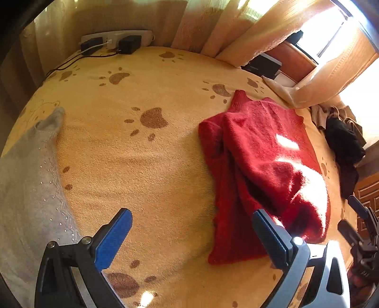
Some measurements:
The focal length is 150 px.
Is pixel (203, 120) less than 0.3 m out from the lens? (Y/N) Y.
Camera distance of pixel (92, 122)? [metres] 0.177 m.
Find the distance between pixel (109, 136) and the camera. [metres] 0.177 m.
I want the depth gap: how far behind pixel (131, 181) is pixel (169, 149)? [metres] 0.028 m.
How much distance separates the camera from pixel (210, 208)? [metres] 0.174 m.
